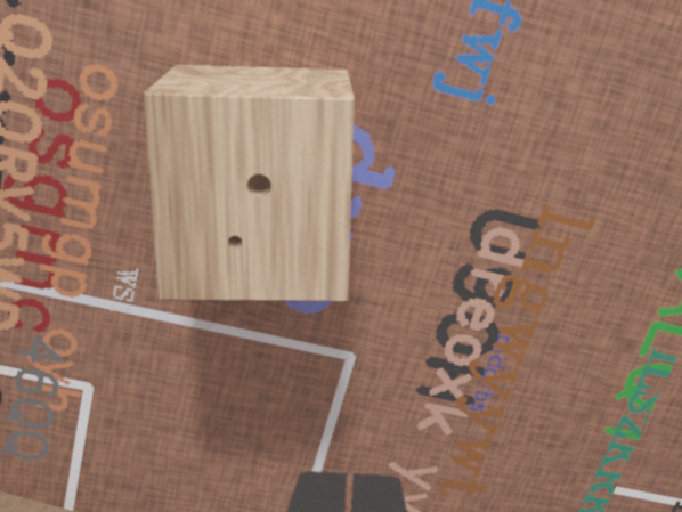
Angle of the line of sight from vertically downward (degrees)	21
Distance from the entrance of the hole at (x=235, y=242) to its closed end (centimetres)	0.5
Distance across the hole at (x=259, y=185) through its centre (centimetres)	0.7
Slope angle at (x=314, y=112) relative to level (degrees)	0
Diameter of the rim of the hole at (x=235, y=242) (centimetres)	0.4
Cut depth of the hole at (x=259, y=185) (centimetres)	0.8
